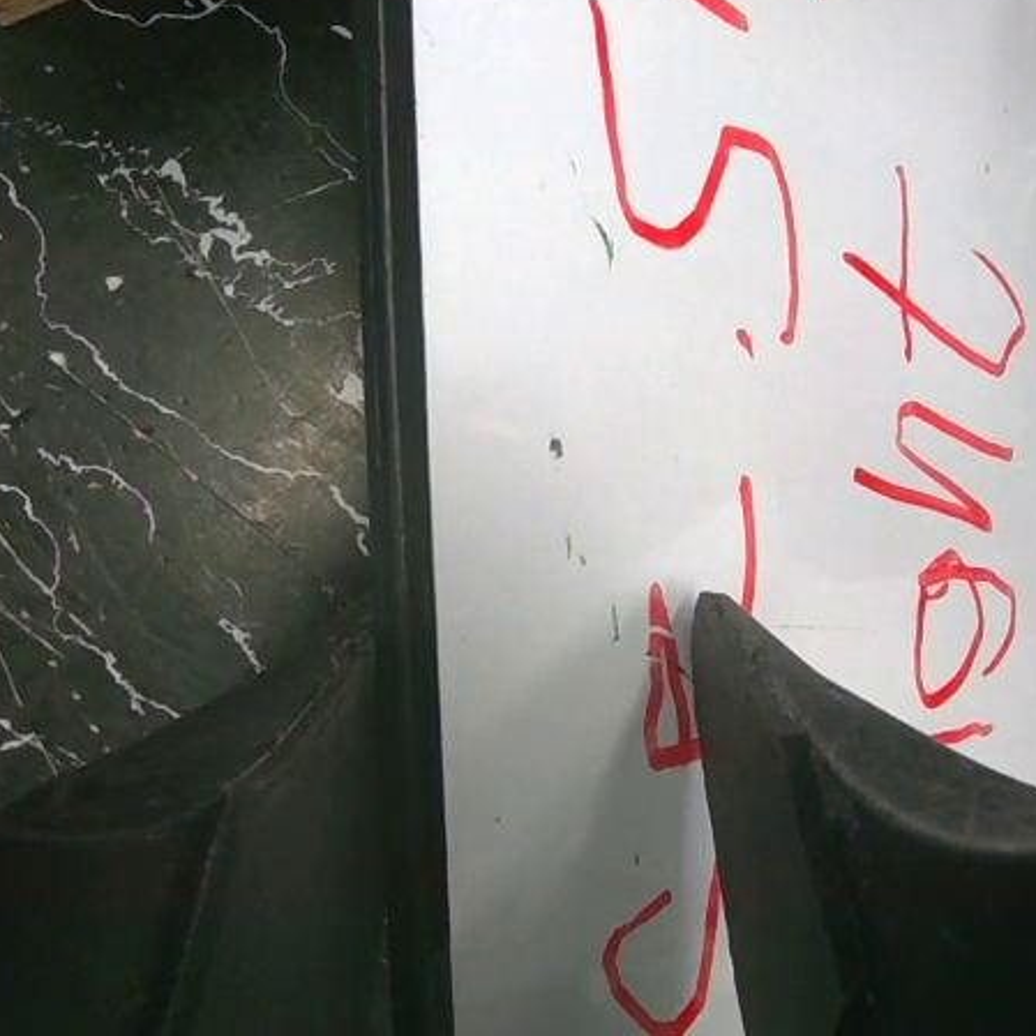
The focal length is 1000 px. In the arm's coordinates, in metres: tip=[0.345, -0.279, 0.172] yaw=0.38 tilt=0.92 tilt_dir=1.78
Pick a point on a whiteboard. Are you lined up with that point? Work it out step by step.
Whiteboard: at (785, 372)
Going straight down, the gripper lands at: (552, 610)
Gap right in the picture ~ 0.043 m
Gap up in the picture ~ 0.039 m
Picture right, in the arm's axes = (cos(yaw), sin(yaw)) = (cos(0.38), sin(0.38)) = (0.929, 0.371)
Picture up, in the arm's axes = (-sin(yaw), cos(yaw)) = (-0.371, 0.929)
Move = gap right * picture right + gap up * picture up = 0.043 * (0.929, 0.371) + 0.039 * (-0.371, 0.929) = (0.025, 0.052) m
Goal = tip + move = (0.345, -0.279) + (0.025, 0.052) = (0.370, -0.227) m
Length of the move = sqrt(0.025**2 + 0.052**2) = 0.058 m
Lined up (within 0.02 m)? 0.058 >= 0.02, so no
